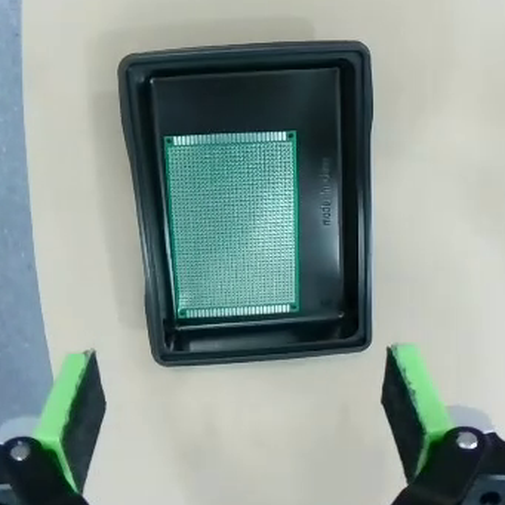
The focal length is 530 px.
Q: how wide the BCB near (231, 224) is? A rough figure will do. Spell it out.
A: Eight centimetres.
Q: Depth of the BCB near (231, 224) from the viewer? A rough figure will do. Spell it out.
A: Thirty-three centimetres.
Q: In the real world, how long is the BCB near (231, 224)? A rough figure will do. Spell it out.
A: Twelve centimetres.
